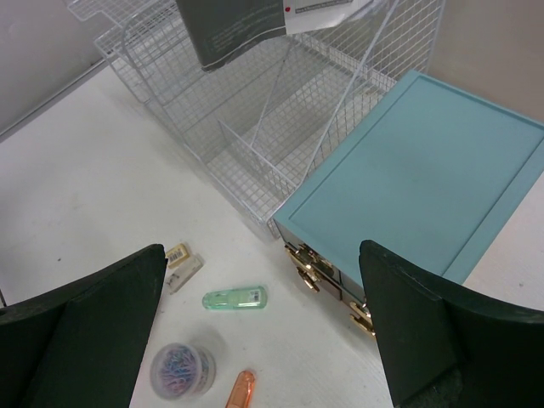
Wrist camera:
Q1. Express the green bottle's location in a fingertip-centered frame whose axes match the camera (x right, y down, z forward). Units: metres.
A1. (-0.029, 0.097, 0.279)

